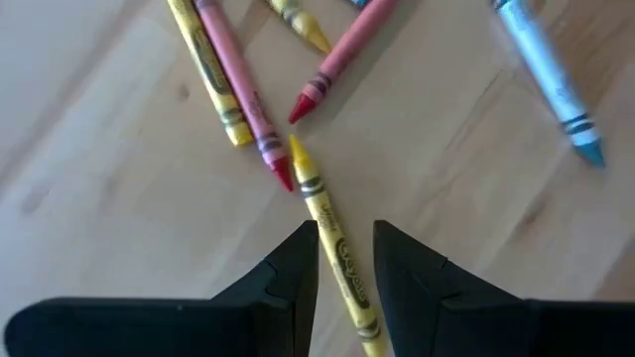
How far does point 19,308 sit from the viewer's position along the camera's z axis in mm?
127

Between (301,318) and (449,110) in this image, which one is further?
(449,110)

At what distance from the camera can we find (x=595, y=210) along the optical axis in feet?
0.449

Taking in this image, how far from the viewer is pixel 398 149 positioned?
0.437 feet

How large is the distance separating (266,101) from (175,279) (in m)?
0.081

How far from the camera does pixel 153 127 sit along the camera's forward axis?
0.129 meters

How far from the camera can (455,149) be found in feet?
0.441

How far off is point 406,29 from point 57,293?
179 millimetres

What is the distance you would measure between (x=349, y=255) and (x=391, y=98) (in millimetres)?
67

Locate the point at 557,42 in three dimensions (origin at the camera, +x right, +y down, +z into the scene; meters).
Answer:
(0.102, -0.060, 0.136)

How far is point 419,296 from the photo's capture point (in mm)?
68

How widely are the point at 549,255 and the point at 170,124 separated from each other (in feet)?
0.551

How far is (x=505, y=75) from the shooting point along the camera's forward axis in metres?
0.135

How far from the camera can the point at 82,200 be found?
128mm

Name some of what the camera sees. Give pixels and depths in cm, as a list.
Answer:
- desk (89,198): 12.8 cm
- yellow crayon (335,247): 12.7 cm

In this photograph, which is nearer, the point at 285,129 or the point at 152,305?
the point at 152,305

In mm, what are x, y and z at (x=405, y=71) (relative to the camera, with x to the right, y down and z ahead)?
(36, -46, 133)

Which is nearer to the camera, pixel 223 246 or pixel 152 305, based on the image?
pixel 152 305
